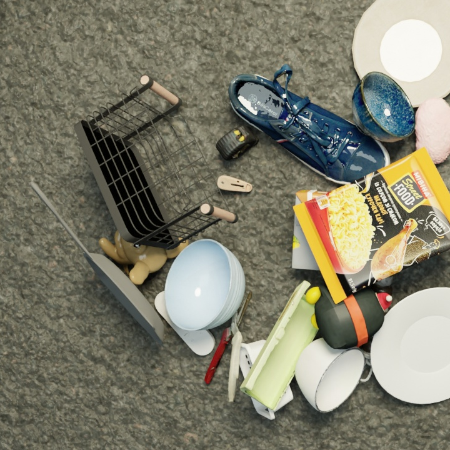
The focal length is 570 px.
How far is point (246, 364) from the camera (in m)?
0.94
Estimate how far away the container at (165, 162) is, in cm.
89.6
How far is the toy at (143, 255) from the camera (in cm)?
97.0
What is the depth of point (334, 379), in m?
0.89
